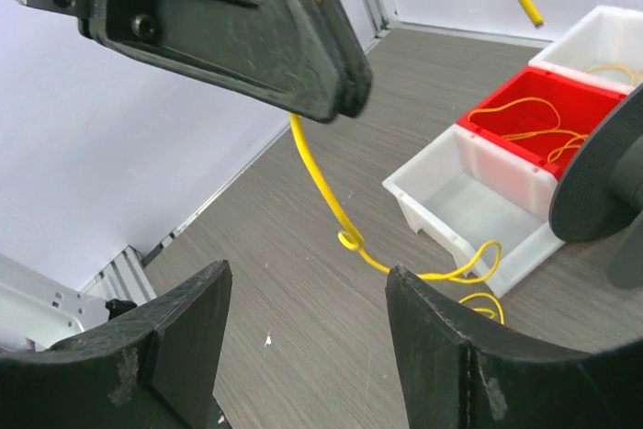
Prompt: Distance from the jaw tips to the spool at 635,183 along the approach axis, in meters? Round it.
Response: approx. 0.15m

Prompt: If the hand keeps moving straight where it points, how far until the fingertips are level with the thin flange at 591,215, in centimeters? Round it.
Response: approx. 16cm

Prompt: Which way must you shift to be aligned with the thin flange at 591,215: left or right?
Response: right

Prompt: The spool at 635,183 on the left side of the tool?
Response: no

